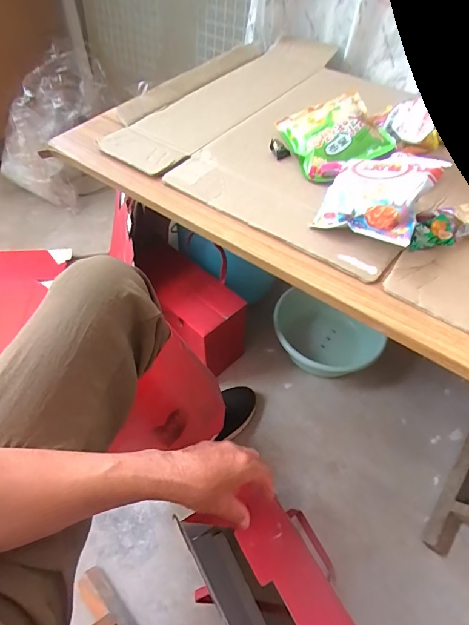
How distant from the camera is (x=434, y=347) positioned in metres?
0.371

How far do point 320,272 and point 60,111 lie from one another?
1.208 metres

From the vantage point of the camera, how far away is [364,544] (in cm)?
67.8

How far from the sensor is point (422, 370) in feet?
2.872

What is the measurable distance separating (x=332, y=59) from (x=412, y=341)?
0.685 meters

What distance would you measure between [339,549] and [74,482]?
1.795 feet

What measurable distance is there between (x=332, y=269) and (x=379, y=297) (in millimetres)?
58

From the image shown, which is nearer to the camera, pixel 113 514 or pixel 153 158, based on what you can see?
pixel 153 158

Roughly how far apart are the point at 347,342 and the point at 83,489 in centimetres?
72.1

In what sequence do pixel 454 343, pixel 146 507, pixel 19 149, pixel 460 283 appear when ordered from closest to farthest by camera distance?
pixel 454 343
pixel 460 283
pixel 146 507
pixel 19 149

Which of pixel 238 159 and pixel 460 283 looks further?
pixel 238 159

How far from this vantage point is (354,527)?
69.8 centimetres

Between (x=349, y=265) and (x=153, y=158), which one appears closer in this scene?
(x=349, y=265)

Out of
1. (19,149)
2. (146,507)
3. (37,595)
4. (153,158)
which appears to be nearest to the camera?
(37,595)

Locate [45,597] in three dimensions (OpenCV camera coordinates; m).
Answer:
(-0.161, 0.243, 0.326)

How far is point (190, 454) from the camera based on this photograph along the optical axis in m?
0.390

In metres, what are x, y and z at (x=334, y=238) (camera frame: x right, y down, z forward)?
(0.119, -0.088, 0.455)

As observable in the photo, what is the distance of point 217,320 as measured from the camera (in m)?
0.751

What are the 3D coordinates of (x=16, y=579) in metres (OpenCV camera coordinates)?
(-0.178, 0.219, 0.313)

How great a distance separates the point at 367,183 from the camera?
427 millimetres

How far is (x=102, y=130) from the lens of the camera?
2.144 feet

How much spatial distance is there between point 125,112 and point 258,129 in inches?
9.72

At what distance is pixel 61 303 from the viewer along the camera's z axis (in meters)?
0.387
